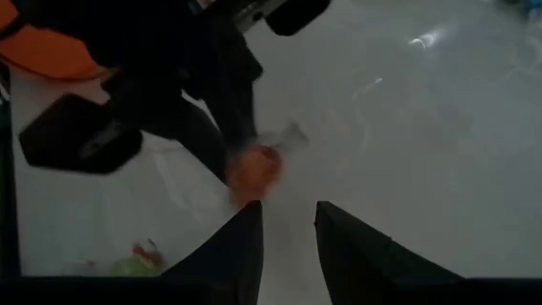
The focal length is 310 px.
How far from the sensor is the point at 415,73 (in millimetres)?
316

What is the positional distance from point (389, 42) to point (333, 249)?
0.323 m

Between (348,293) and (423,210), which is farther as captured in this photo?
(423,210)

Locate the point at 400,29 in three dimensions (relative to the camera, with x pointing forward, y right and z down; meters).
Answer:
(0.358, 0.147, -0.140)

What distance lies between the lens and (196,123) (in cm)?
16.0

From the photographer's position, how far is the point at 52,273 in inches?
10.05

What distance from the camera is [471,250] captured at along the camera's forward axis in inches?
8.50

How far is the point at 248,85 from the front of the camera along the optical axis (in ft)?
0.546

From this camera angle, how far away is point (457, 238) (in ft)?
0.727

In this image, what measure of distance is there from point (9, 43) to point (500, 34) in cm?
52.7

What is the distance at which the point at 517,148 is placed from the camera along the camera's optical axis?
9.97 inches

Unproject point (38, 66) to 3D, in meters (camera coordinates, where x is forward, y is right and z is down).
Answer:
(0.366, -0.281, -0.104)

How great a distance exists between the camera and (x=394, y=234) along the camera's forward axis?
0.230 meters

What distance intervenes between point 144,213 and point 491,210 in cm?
27.9

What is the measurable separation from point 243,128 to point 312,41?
256mm

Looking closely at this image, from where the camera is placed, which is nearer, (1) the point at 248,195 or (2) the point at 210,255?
(2) the point at 210,255

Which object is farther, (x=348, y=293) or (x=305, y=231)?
(x=305, y=231)

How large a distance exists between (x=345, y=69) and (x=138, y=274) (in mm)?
279

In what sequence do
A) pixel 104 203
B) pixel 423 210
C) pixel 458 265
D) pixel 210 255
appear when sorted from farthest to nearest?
pixel 104 203, pixel 423 210, pixel 458 265, pixel 210 255

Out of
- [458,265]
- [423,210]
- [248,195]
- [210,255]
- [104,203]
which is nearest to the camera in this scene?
[210,255]

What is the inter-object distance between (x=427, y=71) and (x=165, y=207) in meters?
0.286

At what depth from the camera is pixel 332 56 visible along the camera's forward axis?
0.352 metres

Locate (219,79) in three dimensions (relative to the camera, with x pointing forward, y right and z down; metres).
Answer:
(0.150, -0.025, -0.035)
